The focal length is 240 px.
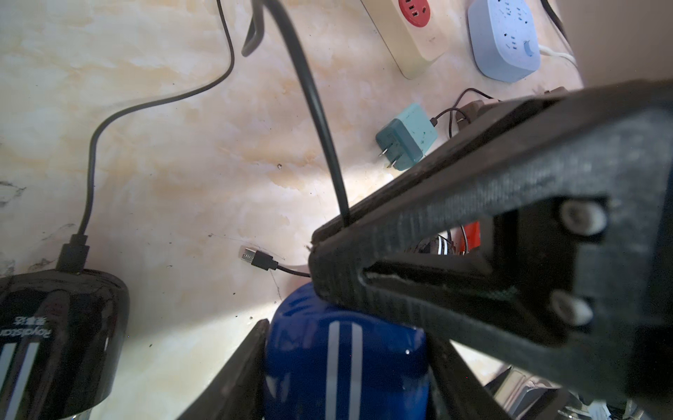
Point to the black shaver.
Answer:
(54, 327)

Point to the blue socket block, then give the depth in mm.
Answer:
(504, 36), 282 mm

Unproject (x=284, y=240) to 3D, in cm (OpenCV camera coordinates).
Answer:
(-4.1, 2.6, 17.7)

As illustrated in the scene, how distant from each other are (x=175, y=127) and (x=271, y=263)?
107mm

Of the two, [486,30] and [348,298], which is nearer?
[348,298]

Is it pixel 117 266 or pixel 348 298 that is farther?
pixel 117 266

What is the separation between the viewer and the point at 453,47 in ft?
0.94

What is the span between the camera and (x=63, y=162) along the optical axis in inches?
5.20

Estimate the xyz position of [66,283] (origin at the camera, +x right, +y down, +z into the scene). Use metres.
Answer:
(-0.127, 0.035, 0.110)

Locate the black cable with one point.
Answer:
(313, 101)

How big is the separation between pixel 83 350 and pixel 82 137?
0.11 meters

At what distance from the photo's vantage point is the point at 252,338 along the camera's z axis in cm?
7.4

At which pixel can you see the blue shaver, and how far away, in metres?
(345,364), 0.065 metres

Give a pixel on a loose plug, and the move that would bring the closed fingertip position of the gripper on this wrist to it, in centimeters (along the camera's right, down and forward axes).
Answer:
(255,256), offset (-5.8, -1.6, 6.7)

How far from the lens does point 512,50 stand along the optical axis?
11.21 inches

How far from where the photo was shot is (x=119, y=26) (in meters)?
0.15

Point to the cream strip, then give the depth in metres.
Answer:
[403,36], 0.222 metres

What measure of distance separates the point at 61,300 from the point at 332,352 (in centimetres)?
12.9

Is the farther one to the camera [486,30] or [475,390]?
[486,30]

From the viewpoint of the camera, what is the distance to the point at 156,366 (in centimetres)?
13.8

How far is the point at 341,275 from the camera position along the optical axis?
67mm

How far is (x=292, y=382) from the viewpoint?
65 millimetres

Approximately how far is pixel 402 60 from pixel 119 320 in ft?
0.93
